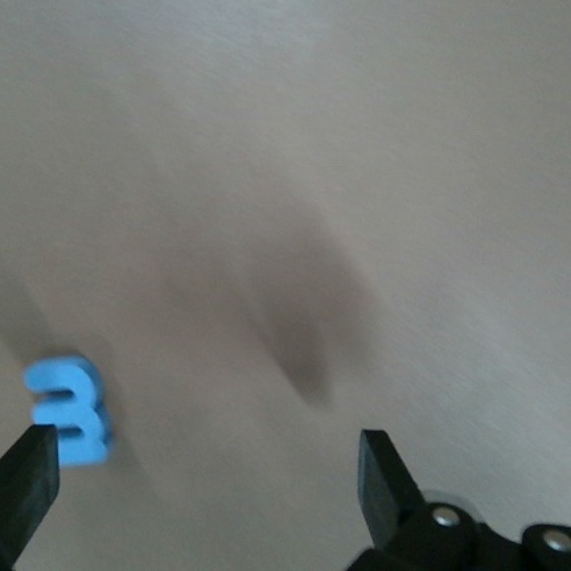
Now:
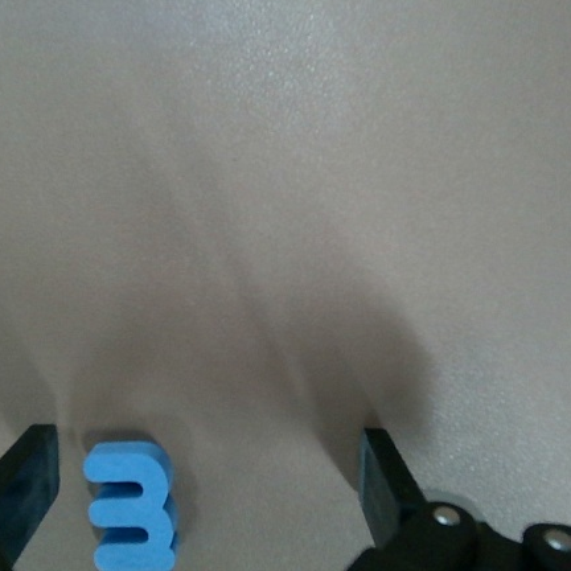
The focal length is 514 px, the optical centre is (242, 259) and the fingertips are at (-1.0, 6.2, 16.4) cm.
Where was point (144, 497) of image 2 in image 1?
[78, 402]
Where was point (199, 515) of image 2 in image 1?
[128, 415]
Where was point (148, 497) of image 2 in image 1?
[81, 402]
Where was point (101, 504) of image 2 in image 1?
[42, 408]
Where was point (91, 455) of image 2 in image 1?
[31, 369]
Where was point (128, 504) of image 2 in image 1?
[65, 408]
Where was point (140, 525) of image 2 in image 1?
[76, 424]
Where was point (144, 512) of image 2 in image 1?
[78, 414]
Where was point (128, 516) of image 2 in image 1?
[65, 417]
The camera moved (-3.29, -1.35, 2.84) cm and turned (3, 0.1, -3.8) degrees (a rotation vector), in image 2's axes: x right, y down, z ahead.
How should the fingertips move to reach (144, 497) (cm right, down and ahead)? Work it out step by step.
Match in image 1: (78, 402)
Lens distortion: small
Corrected for the turn = (78, 402) rotated by (-3, -0.1, 3.8) degrees = (64, 420)
Disparity in x = 64 - 144 = -80 px
Pixels from centre = 64 - 242 = -178 px
Depth = (focal length · move right - pixels from centre · move ahead) / disparity = (514 · (-3.29) - (-178) · 2.84) / (-80) = (-1691.06 - (-505.52)) / (-80) = -1185.54 / (-80) = 14.8 cm
Right of the camera = (x - centre x) · depth / focal length = (144 - 242) · 14.8 / 514 = -2.8 cm
Down from the camera = (y - centre y) · depth / focal length = (497 - 259) · 14.8 / 514 = 6.9 cm
From the fingertips = (right, down, depth) - fingertips = (-2.8, 6.9, 14.8) - (-1.0, 6.2, 16.4) = (-1.8, 0.7, -1.6) cm
If I closed now, would that point be between the fingertips? yes
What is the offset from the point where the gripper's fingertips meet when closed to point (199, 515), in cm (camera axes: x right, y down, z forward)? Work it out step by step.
Match in image 1: (128, 415)
Lens distortion: small
Corrected for the turn = (128, 415) rotated by (-3, -0.1, 3.8) degrees = (114, 437)
Disparity in x = 114 - 199 = -85 px
Pixels from centre = 114 - 242 = -128 px
Depth = (focal length · move right - pixels from centre · move ahead) / disparity = (514 · (-3.29) - (-128) · 2.84) / (-85) = (-1691.06 - (-363.52)) / (-85) = -1327.54 / (-85) = 15.6 cm
Right of the camera = (x - centre x) · depth / focal length = (199 - 242) · 15.6 / 514 = -1.3 cm
Down from the camera = (y - centre y) · depth / focal length = (515 - 259) · 15.6 / 514 = 7.8 cm
From the fingertips = (right, down, depth) - fingertips = (-1.3, 7.8, 15.6) - (-1.0, 6.2, 16.4) = (-0.3, 1.6, -0.8) cm
If I closed now, would that point be between the fingertips? maybe
